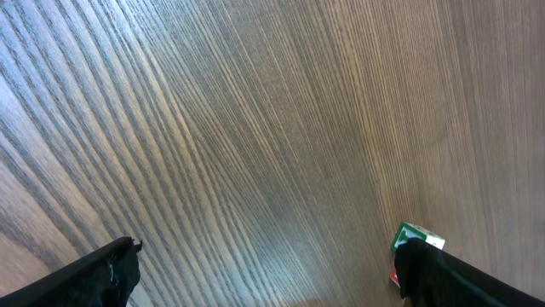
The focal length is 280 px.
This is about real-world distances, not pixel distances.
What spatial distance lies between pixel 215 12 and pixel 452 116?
0.797ft

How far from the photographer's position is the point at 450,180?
0.294 metres

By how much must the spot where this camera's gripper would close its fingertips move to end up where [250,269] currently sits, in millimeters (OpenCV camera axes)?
(-17, 56, 121)

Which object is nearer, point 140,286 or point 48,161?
point 48,161

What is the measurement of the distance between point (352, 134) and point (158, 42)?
0.506 feet

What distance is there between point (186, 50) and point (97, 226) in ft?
0.386

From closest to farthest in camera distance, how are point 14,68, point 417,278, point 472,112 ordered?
point 417,278
point 14,68
point 472,112

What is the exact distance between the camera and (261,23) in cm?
17.6

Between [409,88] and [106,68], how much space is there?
0.228 metres

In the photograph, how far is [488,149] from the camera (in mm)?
310

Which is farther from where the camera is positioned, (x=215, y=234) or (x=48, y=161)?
(x=215, y=234)

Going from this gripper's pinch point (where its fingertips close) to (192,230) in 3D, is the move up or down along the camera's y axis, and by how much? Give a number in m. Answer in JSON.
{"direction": "down", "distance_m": 0.019}

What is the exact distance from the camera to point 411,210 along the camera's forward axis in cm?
27.9

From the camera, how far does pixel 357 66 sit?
21.3 centimetres

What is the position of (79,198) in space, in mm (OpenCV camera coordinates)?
(-112, 25, 158)

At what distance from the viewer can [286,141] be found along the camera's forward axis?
20.3 centimetres

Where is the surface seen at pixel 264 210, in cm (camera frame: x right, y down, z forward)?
(-0.7, 4.2, 20.9)

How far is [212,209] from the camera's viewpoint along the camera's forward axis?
0.192 metres

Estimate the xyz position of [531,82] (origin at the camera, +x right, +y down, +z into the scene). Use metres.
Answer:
(0.297, -0.083, 0.315)

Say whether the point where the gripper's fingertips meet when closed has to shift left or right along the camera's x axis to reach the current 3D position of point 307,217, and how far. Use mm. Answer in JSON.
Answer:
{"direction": "right", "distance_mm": 29}

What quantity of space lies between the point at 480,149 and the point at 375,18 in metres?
0.204

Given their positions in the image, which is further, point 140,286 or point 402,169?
point 402,169

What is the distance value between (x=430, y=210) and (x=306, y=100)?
19.5cm

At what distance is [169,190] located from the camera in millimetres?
177

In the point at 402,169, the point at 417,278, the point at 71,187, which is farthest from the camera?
the point at 402,169

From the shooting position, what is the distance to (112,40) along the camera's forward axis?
147mm

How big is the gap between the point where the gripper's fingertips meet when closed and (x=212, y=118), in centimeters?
10.7
